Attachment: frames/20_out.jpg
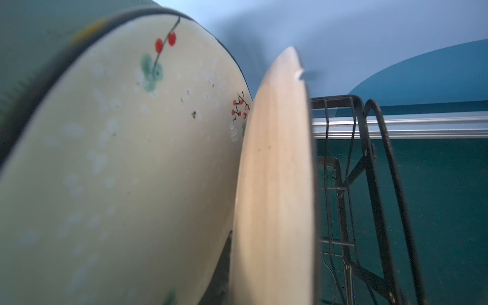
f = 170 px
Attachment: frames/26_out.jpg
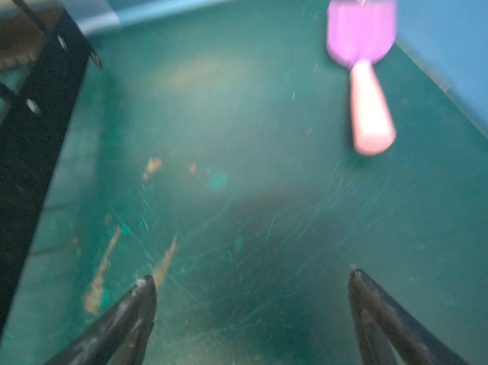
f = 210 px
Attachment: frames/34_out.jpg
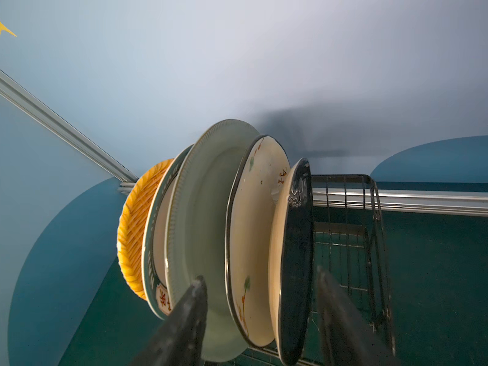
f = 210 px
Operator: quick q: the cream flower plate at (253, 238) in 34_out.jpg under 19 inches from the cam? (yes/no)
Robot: Yes.
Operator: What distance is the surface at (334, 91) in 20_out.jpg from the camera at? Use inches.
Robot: About 12.3 inches.
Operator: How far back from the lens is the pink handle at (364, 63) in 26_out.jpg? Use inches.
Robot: About 7.7 inches.
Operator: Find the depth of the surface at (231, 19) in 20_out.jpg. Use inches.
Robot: About 8.9 inches.
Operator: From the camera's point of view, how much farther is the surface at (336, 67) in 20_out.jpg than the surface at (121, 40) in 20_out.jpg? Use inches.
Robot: About 8.3 inches.
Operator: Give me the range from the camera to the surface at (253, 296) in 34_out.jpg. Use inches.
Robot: About 7.8 inches.
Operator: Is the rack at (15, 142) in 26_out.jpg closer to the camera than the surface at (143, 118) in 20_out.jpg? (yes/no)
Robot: No.
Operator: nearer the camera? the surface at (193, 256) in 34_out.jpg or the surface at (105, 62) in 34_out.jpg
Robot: The surface at (193, 256) in 34_out.jpg.
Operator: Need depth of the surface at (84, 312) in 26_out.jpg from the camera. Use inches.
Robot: About 5.8 inches.
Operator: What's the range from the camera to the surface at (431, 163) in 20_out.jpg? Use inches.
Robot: About 12.3 inches.
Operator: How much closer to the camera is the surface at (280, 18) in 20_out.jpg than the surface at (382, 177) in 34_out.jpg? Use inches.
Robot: 8.1 inches.
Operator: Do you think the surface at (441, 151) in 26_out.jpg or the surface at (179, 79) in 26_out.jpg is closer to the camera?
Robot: The surface at (441, 151) in 26_out.jpg.
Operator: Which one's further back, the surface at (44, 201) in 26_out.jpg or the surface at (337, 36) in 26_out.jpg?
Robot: The surface at (337, 36) in 26_out.jpg.
